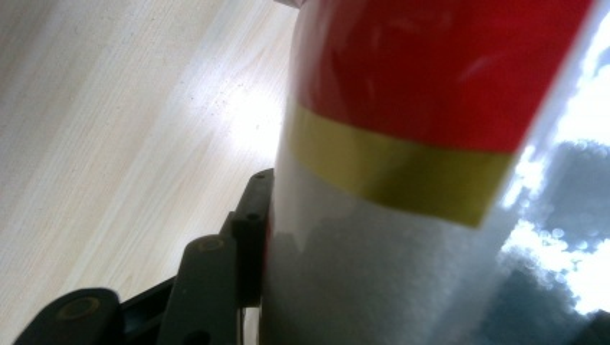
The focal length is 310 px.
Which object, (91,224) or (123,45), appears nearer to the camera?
(123,45)

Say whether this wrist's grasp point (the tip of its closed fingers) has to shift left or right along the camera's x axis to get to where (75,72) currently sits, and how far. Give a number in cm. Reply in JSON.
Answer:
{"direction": "left", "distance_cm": 12.6}

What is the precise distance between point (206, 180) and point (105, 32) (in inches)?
7.37

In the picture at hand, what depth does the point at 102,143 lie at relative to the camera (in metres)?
0.195

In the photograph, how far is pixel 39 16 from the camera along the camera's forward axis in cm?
13.4

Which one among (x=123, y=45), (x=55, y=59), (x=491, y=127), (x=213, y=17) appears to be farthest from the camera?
(x=213, y=17)

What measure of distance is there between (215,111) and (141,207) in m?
0.103

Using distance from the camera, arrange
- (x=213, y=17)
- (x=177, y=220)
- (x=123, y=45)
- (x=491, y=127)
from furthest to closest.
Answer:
(x=177, y=220) → (x=213, y=17) → (x=123, y=45) → (x=491, y=127)

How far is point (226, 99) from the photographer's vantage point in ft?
0.931

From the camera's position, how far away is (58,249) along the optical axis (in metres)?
0.210

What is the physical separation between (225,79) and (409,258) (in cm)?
24.7

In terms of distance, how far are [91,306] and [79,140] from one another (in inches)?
6.14

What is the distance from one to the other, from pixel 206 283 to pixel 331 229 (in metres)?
0.028

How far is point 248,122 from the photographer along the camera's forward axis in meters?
0.340

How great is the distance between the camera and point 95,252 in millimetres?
241

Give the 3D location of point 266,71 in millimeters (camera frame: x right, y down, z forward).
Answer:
(-38, -103, 317)

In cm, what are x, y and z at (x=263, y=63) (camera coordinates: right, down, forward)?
(-3.9, -10.6, 30.6)

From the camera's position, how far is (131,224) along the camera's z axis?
26.2 cm

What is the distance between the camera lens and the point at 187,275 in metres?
0.067

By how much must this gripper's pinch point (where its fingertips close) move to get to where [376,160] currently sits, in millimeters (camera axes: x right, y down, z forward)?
(5, -9, -53)

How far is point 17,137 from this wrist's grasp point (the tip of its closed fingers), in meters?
0.156

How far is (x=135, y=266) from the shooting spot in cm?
30.2

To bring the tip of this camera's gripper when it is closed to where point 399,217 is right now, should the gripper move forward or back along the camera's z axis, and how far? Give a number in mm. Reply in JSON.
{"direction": "back", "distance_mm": 56}

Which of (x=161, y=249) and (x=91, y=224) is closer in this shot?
(x=91, y=224)

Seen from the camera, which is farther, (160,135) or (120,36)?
(160,135)

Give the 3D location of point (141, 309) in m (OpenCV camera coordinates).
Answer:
(-0.037, 0.031, 0.071)

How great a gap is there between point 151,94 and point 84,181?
0.071 meters
